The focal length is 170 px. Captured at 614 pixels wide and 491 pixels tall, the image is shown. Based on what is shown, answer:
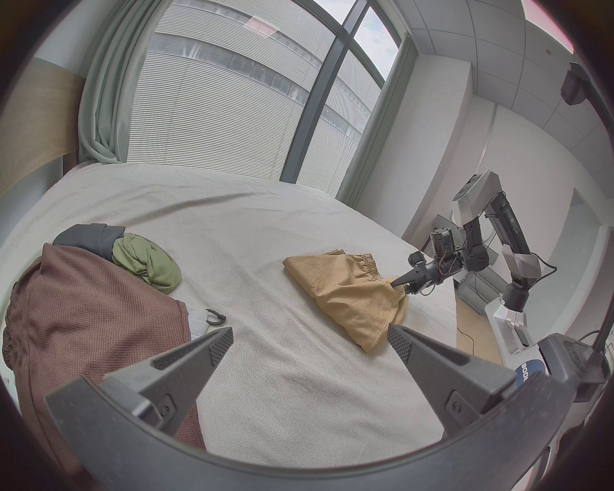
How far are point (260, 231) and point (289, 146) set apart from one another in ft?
4.115

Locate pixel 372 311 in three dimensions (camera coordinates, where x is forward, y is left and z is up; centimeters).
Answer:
(27.9, -12.1, -12.0)

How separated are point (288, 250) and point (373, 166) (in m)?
2.004

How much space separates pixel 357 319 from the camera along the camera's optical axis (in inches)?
10.23

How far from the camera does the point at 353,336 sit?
0.251m

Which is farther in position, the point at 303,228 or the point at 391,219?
the point at 391,219

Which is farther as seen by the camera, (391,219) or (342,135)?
(391,219)

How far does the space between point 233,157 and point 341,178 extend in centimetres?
129.3

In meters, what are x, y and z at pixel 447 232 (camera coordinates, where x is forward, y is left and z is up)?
(0.317, -0.333, 0.031)

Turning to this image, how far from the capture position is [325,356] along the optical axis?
0.709 ft

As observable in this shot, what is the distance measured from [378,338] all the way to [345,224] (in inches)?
26.67

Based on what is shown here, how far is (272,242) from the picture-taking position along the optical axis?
43.4 centimetres

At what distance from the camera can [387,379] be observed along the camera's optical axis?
0.201m

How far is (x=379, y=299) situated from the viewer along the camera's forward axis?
1.022ft

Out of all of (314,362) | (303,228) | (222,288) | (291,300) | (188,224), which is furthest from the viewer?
(303,228)

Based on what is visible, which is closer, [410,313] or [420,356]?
[420,356]

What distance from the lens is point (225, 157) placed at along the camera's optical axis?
1.061 m

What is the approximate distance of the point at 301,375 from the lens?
0.590ft

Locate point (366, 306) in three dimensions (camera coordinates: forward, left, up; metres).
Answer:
(0.284, -0.112, -0.112)

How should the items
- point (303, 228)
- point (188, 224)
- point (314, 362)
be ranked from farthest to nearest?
point (303, 228)
point (188, 224)
point (314, 362)

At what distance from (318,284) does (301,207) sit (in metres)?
0.583

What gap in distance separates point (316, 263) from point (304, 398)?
0.838 ft

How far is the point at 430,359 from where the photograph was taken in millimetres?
50
